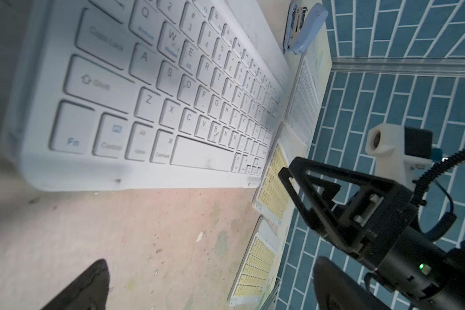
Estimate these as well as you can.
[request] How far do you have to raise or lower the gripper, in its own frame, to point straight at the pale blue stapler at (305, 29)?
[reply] 88 mm up
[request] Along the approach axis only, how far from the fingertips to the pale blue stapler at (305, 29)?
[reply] 245 mm
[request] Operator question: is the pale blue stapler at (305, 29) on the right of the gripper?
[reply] yes
